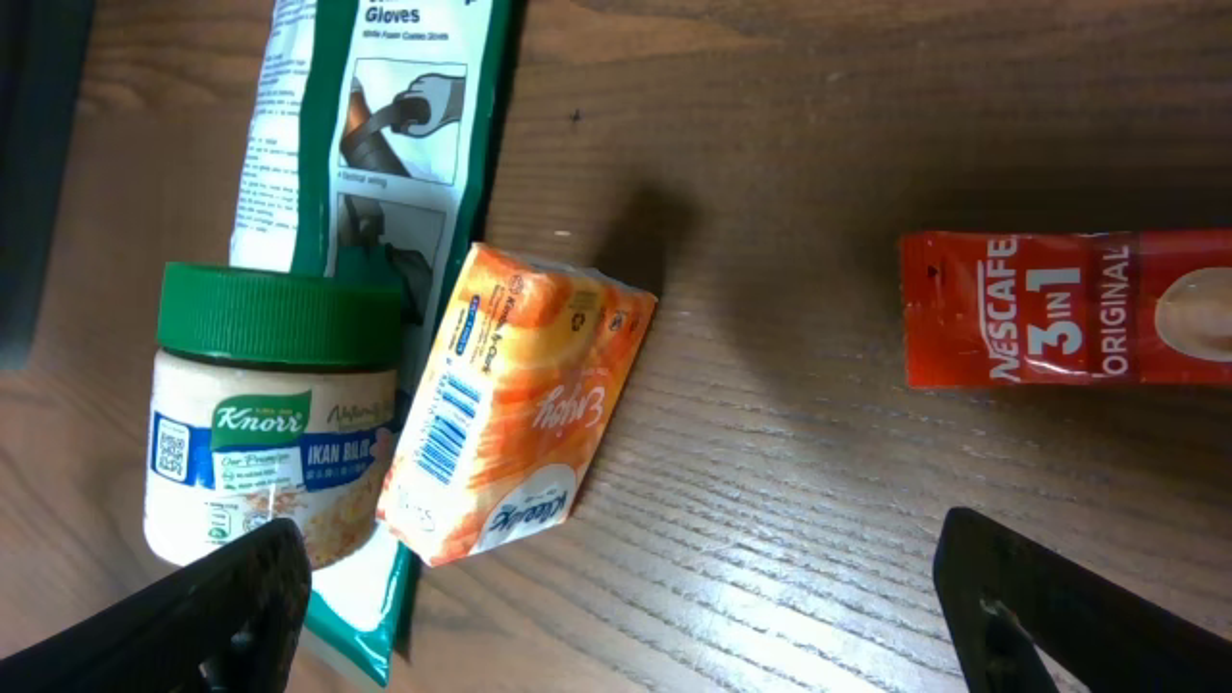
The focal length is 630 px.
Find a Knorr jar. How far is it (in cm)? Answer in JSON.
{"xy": [272, 407], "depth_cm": 16.5}
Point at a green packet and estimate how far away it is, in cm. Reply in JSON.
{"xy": [382, 70], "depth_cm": 21.4}
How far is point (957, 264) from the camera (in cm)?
12.7
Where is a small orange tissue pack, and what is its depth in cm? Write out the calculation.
Pixel: (545, 324)
Edge pixels: (447, 561), (567, 267)
Size in pixels = sqrt((567 - 447)**2 + (561 - 267)**2) = 318 px
Actual size ~ 7.5 cm
Depth = focal length * actual size / size in pixels = 630 * 7.5 / 318 = 14.9 cm
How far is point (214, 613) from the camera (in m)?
0.075
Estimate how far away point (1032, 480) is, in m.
0.129
